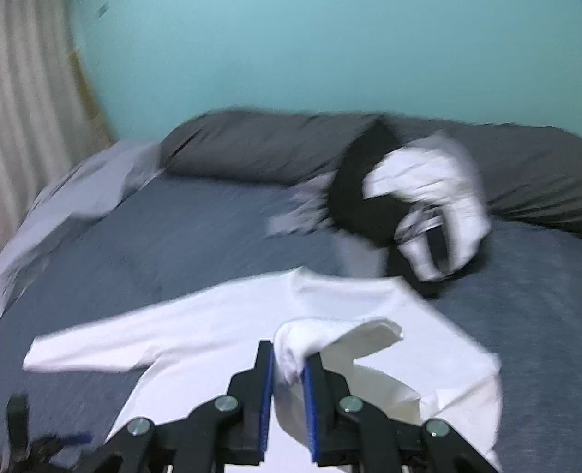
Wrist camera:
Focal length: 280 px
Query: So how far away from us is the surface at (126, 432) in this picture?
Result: It's about 5.6 centimetres away.
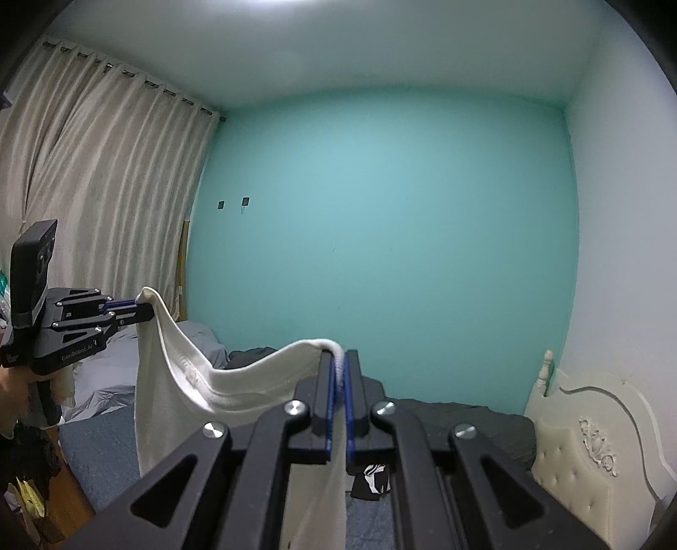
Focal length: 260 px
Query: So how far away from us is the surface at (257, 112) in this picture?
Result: It's about 183.7 centimetres away.
